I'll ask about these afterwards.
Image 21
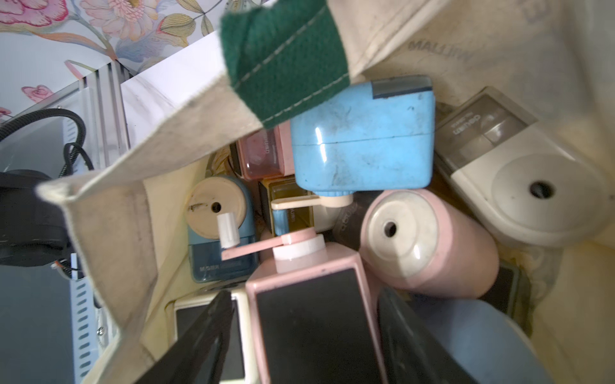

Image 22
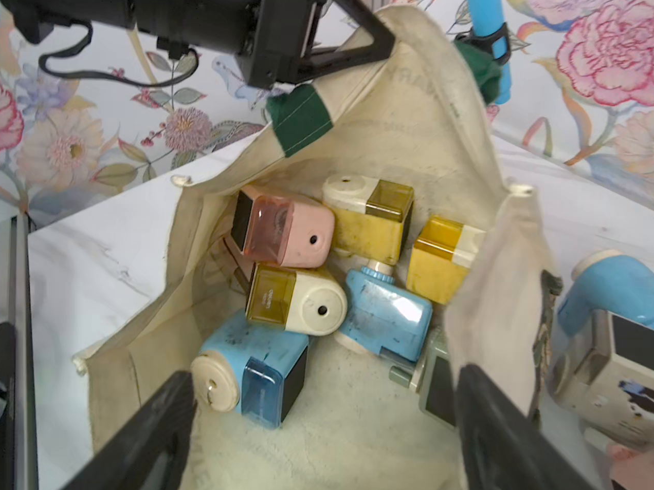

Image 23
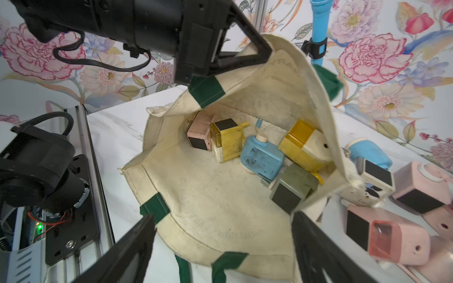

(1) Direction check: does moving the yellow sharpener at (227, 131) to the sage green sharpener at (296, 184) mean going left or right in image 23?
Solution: right
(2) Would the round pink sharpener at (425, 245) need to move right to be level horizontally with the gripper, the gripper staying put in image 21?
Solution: no
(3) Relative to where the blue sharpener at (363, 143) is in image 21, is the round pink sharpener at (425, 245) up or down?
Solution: down
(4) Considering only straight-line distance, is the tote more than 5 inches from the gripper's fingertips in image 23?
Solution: yes
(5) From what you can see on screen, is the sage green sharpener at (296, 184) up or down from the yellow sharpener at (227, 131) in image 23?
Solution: down
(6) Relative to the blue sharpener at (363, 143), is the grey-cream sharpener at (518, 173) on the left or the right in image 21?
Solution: right
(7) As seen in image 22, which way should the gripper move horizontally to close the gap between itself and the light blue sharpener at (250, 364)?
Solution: left
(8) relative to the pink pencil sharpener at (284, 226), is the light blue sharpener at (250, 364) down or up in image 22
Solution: down
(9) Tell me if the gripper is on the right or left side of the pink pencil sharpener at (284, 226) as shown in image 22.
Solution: right
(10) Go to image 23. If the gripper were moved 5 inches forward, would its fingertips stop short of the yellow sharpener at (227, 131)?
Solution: yes
